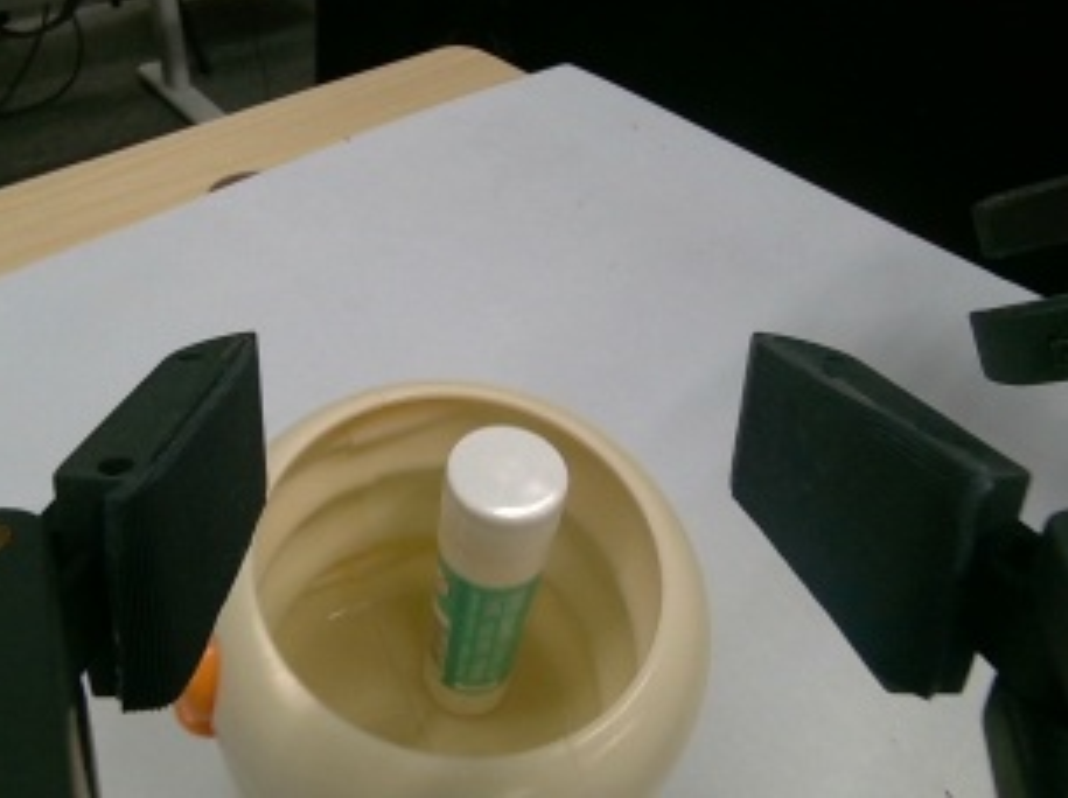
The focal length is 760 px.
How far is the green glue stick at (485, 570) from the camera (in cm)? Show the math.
True span ≈ 2.2 cm
Opposite edges: (437, 565), (538, 576)
Span in pixels = √((538 − 437)² + (576 − 565)²) = 102 px
Depth = focal length × true span / span in pixels = 760 × 2.2 / 102 = 16.4 cm
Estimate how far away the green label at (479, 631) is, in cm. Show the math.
True span ≈ 2.0 cm
Opposite edges: (438, 624), (521, 639)
Span in pixels = √((521 − 438)² + (639 − 624)²) = 84 px
Depth = focal length × true span / span in pixels = 760 × 2.0 / 84 = 18.1 cm
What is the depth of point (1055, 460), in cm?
31.1
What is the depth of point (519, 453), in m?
0.160
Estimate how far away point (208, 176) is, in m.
0.429
